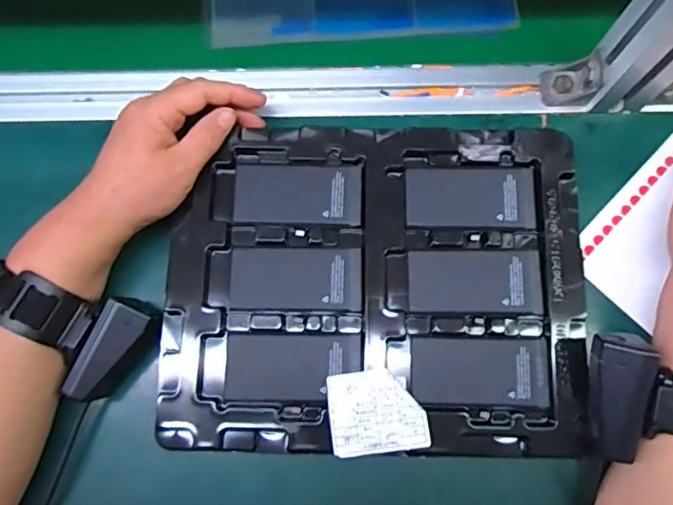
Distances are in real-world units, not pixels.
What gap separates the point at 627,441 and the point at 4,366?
1.218ft

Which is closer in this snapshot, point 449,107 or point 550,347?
point 550,347

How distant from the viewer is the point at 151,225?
1.245 feet

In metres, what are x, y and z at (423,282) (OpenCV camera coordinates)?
(0.058, 0.020, 0.370)

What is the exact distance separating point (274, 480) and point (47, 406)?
15.5 centimetres

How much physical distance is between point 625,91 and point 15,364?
444mm

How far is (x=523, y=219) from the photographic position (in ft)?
1.24

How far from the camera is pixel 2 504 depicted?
0.34 m

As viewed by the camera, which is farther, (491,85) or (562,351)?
(491,85)

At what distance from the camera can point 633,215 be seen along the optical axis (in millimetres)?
403

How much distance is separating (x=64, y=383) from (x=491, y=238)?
0.29 metres

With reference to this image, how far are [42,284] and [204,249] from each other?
100mm

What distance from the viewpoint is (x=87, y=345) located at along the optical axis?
1.152ft

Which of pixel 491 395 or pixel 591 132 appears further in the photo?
pixel 591 132

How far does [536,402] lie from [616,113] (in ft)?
0.75

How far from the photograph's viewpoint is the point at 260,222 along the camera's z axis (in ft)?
1.25

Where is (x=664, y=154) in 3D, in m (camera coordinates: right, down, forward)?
(0.245, -0.073, 0.411)

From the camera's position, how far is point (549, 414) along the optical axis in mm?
349

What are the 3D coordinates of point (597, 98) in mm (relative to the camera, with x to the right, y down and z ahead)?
(190, -113, 402)

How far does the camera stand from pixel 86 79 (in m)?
0.43

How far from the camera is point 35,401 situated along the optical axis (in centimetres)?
34.7
